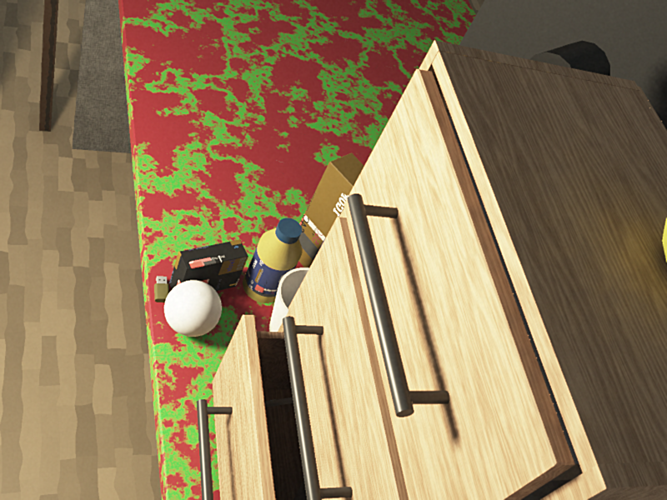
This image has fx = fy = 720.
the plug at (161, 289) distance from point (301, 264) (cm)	20
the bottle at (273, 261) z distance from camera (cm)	87
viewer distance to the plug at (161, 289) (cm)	88
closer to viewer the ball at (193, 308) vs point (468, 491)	point (468, 491)
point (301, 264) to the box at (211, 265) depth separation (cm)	13
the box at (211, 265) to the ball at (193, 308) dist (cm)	6
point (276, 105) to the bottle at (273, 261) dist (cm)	40
